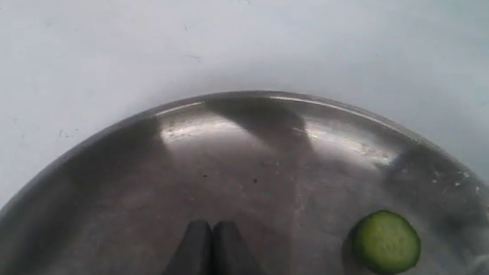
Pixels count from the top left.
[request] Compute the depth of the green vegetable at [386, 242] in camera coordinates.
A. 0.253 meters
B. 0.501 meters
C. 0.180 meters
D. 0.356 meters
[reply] C.
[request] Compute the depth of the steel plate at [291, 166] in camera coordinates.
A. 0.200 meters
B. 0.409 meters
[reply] A.
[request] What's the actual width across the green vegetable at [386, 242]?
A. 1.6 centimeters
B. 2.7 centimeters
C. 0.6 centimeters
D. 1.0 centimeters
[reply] B.
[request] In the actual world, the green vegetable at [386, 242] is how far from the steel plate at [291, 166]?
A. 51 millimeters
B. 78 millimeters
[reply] A.
